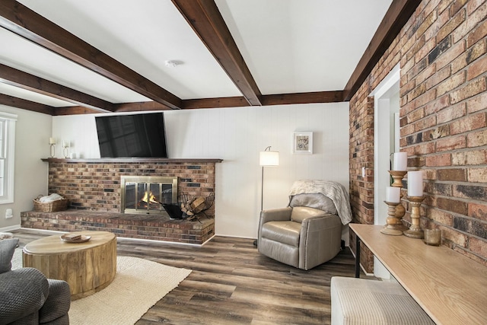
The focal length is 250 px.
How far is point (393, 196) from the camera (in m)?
1.64
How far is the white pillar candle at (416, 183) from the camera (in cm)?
141.7
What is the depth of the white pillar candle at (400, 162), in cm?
160.5
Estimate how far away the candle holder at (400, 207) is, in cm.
162.9
